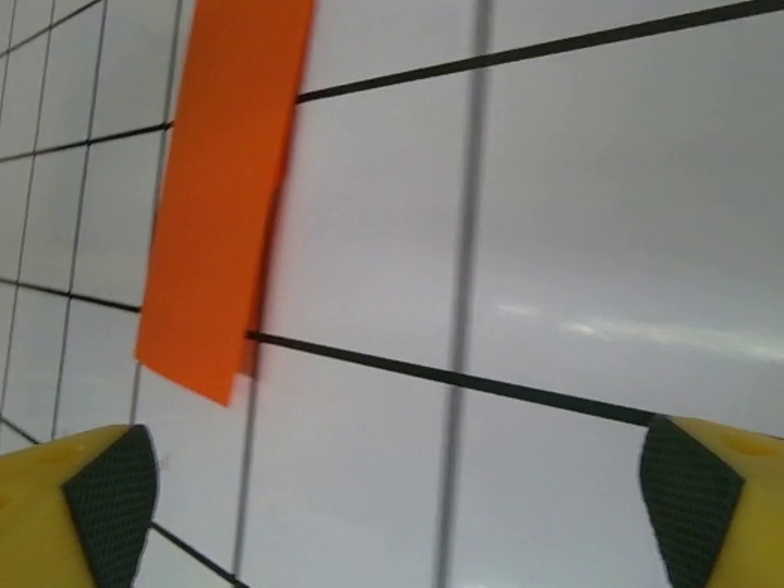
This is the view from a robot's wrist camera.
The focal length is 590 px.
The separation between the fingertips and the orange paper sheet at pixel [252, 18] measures 23.4 cm.
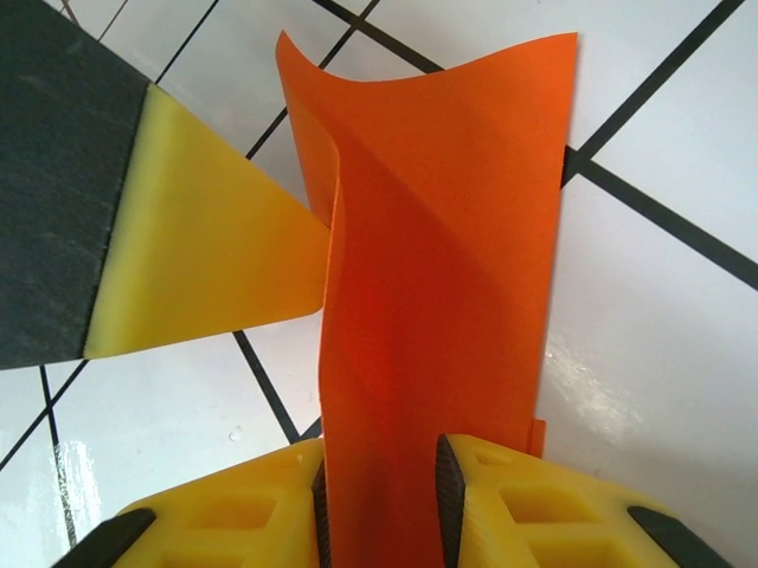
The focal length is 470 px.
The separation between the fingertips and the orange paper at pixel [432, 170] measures 7.3 cm.
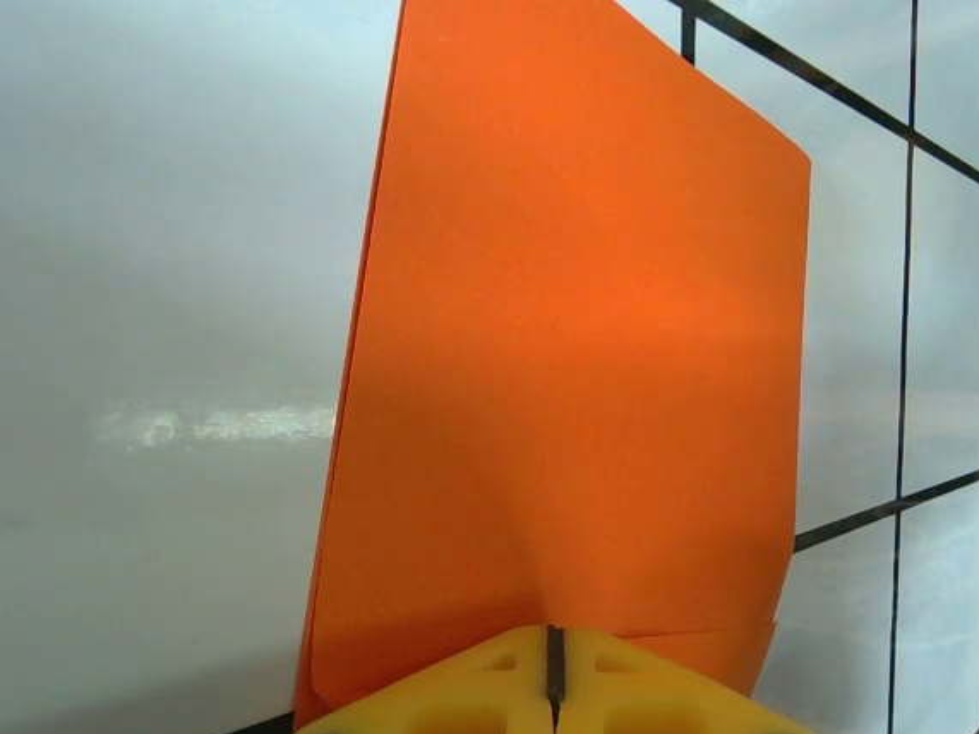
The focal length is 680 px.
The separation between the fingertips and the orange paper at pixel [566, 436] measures 3.2 cm.
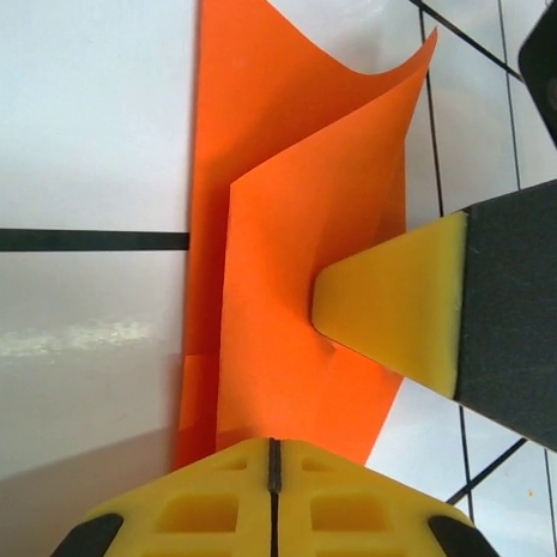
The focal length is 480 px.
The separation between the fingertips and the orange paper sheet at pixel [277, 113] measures 8.9 cm.
